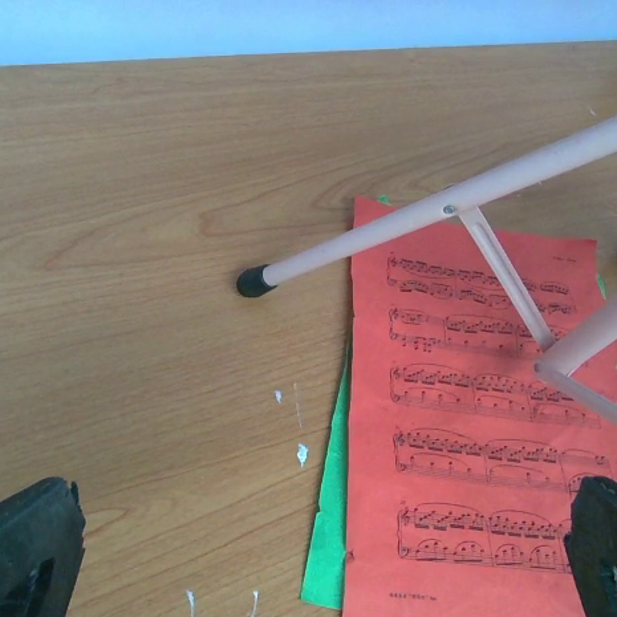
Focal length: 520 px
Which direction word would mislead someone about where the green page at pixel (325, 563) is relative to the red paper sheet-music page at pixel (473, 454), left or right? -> right
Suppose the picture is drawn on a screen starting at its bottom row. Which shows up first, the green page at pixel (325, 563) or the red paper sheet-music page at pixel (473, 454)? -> the green page
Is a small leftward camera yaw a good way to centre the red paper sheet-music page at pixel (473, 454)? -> no
